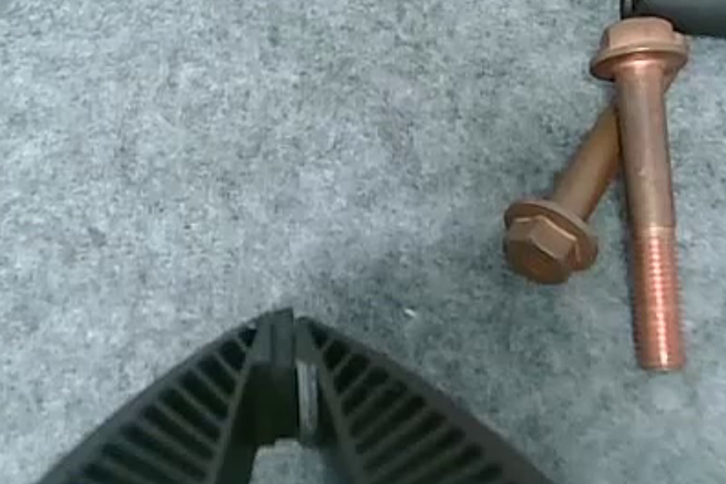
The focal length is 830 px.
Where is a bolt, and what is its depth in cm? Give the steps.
Pixel: (644, 50)
Edges: (637, 356), (639, 19)
Size in the image = √((639 − 637)² + (356 − 19)²) = 337 px
Actual size ≈ 7.4 cm
Depth = focal length × actual size / size in the image = 830 × 7.4 / 337 = 18.2 cm
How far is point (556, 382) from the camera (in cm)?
17.3
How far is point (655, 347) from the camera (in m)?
0.169
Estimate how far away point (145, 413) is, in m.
0.103
